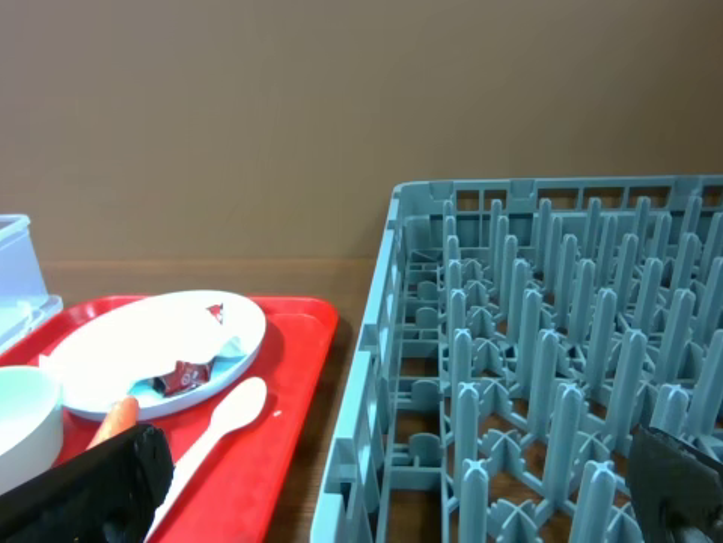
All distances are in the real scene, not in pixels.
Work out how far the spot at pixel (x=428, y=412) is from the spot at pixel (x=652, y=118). 42.0 centimeters.
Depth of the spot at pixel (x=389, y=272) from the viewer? 38.4 centimeters.
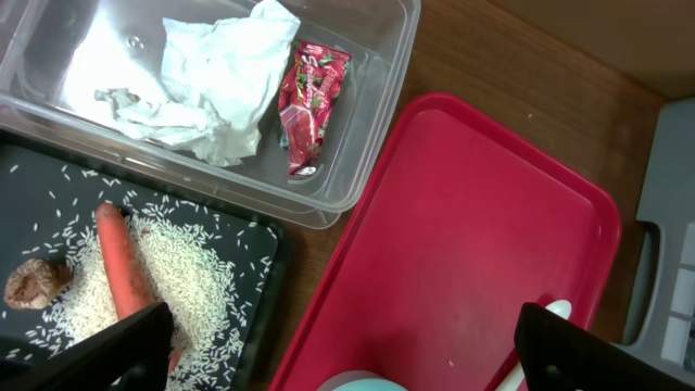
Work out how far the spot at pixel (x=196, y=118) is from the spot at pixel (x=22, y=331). 22.4 centimeters.
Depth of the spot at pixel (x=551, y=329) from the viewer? 8.0 centimeters.
